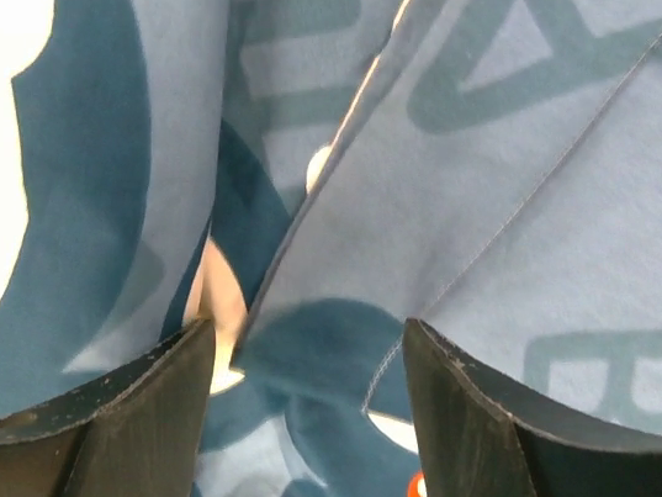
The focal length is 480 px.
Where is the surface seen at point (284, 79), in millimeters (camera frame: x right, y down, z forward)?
(-11, -41, 117)

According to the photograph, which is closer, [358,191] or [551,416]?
[551,416]

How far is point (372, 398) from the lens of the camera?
0.163 m

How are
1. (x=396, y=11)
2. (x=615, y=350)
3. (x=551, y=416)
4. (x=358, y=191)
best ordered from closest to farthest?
(x=551, y=416) < (x=396, y=11) < (x=358, y=191) < (x=615, y=350)

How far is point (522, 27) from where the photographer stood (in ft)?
0.367

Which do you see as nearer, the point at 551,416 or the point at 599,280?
the point at 551,416

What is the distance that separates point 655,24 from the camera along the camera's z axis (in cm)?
11.1

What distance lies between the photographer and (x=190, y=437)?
0.382 ft

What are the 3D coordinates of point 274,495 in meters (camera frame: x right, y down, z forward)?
(-0.023, 0.101, 0.194)

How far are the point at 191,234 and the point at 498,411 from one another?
78 mm

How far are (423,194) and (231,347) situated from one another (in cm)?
7.4

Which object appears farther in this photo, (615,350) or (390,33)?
(615,350)

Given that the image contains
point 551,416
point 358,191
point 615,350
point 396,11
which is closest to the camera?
point 551,416

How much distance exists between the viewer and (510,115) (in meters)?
0.121

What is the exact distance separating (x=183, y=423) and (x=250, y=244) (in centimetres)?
5.0

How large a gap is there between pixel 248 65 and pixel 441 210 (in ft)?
0.205

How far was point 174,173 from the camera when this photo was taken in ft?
0.345

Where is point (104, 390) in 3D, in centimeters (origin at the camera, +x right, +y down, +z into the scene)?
(-4.2, 2.6, 8.7)

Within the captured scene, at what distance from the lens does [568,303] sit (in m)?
0.147

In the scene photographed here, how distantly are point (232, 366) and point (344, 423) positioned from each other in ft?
0.156

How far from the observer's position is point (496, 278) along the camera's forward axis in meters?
0.145

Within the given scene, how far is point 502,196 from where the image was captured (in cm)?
13.2

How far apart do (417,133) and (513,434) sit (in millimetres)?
78
